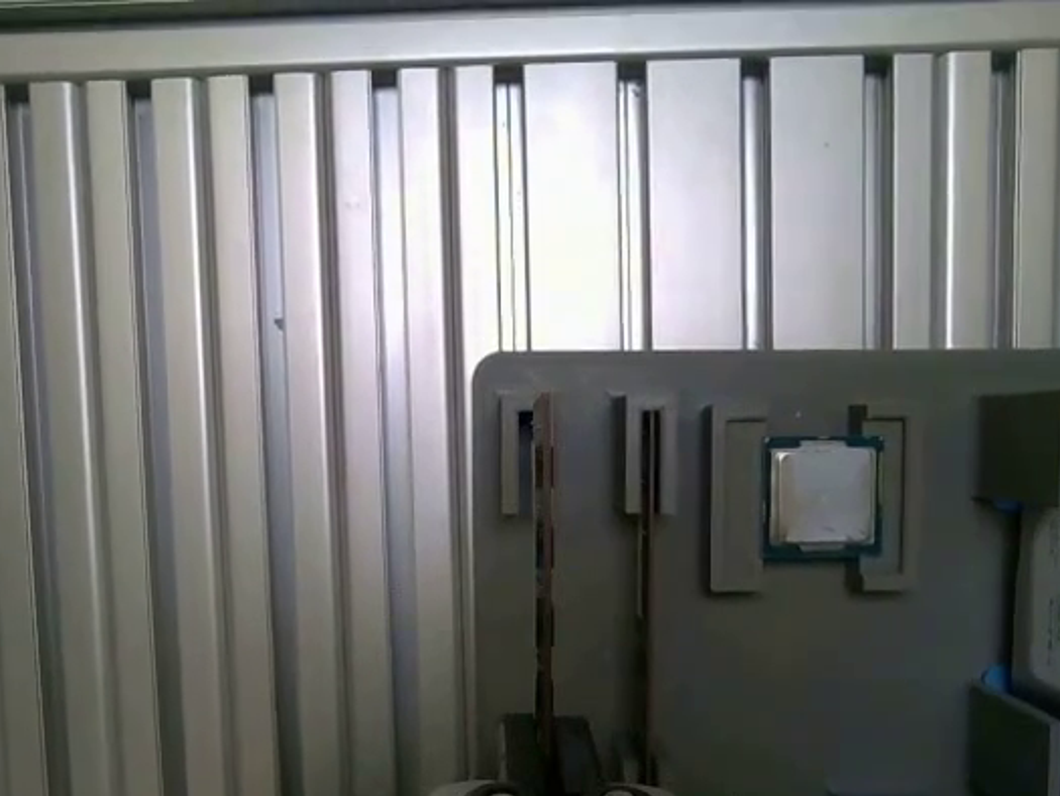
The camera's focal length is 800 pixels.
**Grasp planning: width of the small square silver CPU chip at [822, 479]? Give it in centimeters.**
Around 3.5 centimeters, I'd say.

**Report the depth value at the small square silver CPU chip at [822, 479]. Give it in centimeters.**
The depth is 24.0 centimeters.

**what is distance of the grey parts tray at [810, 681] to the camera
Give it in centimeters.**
Close to 25.6 centimeters.

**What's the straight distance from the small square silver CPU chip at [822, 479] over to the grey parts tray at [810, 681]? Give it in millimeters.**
67 millimeters or so.

